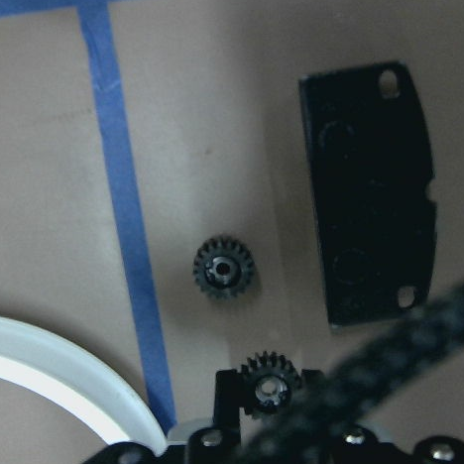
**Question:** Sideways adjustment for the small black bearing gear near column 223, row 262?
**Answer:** Left 1.6 centimetres

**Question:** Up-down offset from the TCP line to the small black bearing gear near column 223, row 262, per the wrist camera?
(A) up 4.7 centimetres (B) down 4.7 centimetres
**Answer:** (A)

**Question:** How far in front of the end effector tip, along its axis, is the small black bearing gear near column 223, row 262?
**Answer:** 0.8 centimetres

